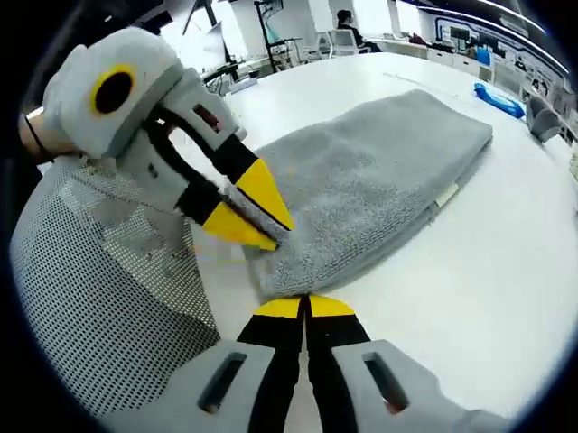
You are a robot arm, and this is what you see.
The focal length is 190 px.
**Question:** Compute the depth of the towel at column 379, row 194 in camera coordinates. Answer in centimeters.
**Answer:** The camera is 14 cm from the towel at column 379, row 194.

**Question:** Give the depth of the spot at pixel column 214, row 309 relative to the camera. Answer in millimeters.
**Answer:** Around 130 mm.

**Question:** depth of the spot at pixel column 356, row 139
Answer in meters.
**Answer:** Somewhere near 0.19 m.

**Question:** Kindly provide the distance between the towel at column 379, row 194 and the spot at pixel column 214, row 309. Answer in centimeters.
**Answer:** Close to 16 cm.

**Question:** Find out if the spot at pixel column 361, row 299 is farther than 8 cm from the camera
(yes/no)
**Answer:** yes

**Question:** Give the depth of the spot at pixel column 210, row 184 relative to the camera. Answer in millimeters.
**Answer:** 110 mm, roughly.

